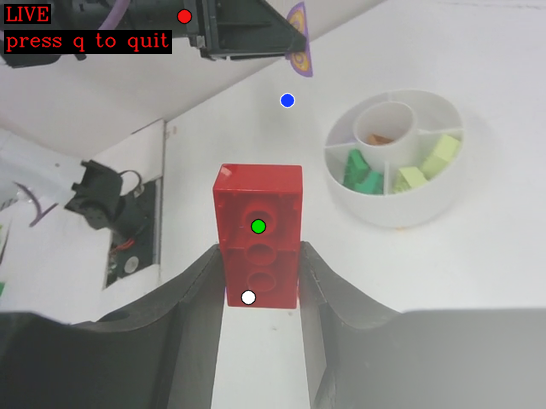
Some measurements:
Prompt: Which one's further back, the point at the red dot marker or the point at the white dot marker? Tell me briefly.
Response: the point at the red dot marker

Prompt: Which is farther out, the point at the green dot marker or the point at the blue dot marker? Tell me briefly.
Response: Probably the point at the blue dot marker.

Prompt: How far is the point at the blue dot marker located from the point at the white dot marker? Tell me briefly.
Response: Roughly 53.8 cm in a straight line.

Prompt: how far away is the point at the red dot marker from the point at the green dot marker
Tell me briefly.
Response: About 25.4 cm apart.

